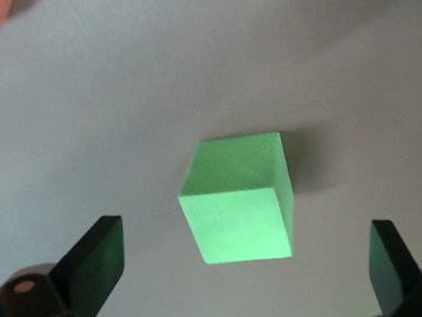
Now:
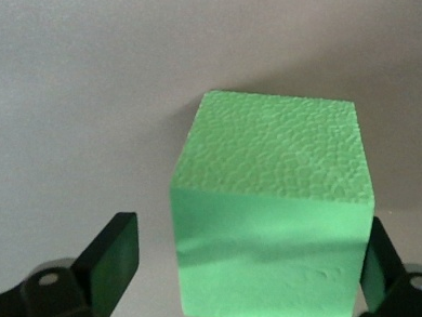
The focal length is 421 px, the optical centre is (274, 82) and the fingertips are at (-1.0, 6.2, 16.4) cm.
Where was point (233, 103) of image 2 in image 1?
[211, 146]
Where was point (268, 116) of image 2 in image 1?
[230, 150]
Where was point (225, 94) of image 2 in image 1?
[208, 142]
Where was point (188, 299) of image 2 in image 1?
[206, 254]
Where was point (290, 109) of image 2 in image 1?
[242, 144]
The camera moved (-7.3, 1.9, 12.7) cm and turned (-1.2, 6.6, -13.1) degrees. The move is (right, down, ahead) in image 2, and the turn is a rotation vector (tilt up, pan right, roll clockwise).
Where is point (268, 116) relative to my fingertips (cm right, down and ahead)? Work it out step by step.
In image 1: (230, 150)
Lens distortion: small
With the camera's turn undone = (230, 150) rotated by (1.2, -6.6, 13.1) degrees = (167, 125)
Parallax in x = 167 − 268 = -101 px
Pixels from centre = 167 − 274 = -107 px
Depth = (focal length × move right − pixels from centre × move ahead) ÷ parallax = (421 × (-7.3) − (-107) × 12.7) ÷ (-101) = (-3073.3 − (-1358.9)) ÷ (-101) = -1714.4 ÷ (-101) = 17.0 cm
Right of the camera = (x − centre x) × depth ÷ focal length = (268 − 274) × 17.0 ÷ 421 = -0.2 cm
Down from the camera = (y − centre y) × depth ÷ focal length = (116 − 82) × 17.0 ÷ 421 = 1.4 cm
From the fingertips = (right, down, depth) − fingertips = (-0.2, 1.4, 17.0) − (-1.0, 6.2, 16.4) = (0.8, -4.8, 0.6) cm
Between the fingers? no
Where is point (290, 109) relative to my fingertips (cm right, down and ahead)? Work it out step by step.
In image 1: (242, 144)
Lens distortion: small
With the camera's turn undone = (242, 144) rotated by (1.2, -6.6, 13.1) degrees = (181, 122)
Parallax in x = 181 − 290 = -109 px
Pixels from centre = 181 − 274 = -93 px
Depth = (focal length × move right − pixels from centre × move ahead) ÷ parallax = (421 × (-7.3) − (-93) × 12.7) ÷ (-109) = (-3073.3 − (-1181.1)) ÷ (-109) = -1892.2 ÷ (-109) = 17.4 cm
Right of the camera = (x − centre x) × depth ÷ focal length = (290 − 274) × 17.4 ÷ 421 = 0.7 cm
Down from the camera = (y − centre y) × depth ÷ focal length = (109 − 82) × 17.4 ÷ 421 = 1.1 cm
From the fingertips = (right, down, depth) − fingertips = (0.7, 1.1, 17.4) − (-1.0, 6.2, 16.4) = (1.7, -5.1, 1.0) cm
Between the fingers? no
